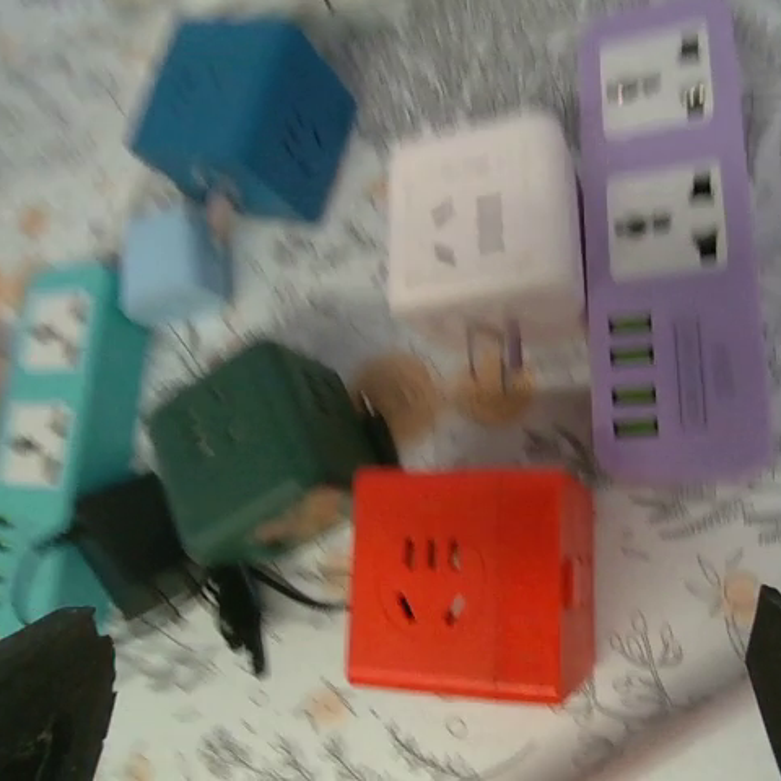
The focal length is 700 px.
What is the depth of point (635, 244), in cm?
21.4
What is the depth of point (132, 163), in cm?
35.0
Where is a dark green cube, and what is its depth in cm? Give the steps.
Position in the image: (262, 440)
Endpoints: (172, 511), (349, 398)
Size in pixels = √((349 - 172)² + (511 - 398)²) = 210 px
Real size ≈ 7.1 cm
Depth = focal length × real size / size in pixels = 700 × 7.1 / 210 = 23.7 cm
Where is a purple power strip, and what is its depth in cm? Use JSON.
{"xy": [679, 362], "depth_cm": 20.2}
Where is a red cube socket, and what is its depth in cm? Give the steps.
Position in the image: (472, 554)
Endpoints: (471, 471), (471, 695)
Size in pixels = 695 - 471 = 224 px
Real size ≈ 5.6 cm
Depth = focal length × real size / size in pixels = 700 × 5.6 / 224 = 17.5 cm
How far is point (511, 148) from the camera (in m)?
0.21
